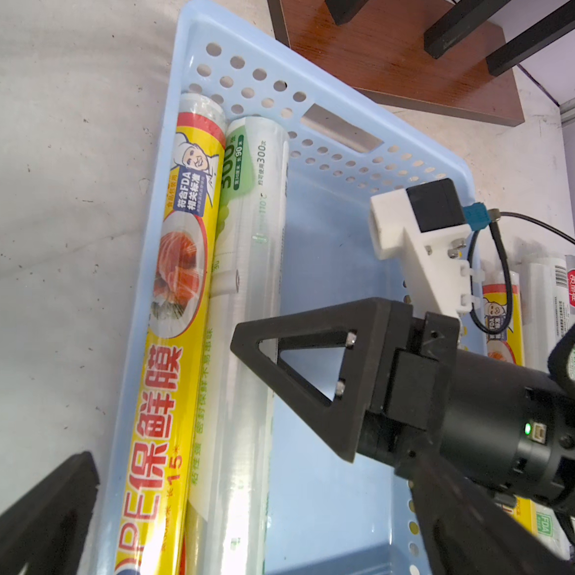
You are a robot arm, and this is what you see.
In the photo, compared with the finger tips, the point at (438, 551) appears lower.
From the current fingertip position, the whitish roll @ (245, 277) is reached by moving 0.009 m left, 0.002 m up and 0.119 m forward.
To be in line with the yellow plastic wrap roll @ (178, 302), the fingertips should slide 0.045 m left.
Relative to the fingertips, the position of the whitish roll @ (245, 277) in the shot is higher.
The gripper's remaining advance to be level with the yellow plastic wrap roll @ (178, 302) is 0.096 m.
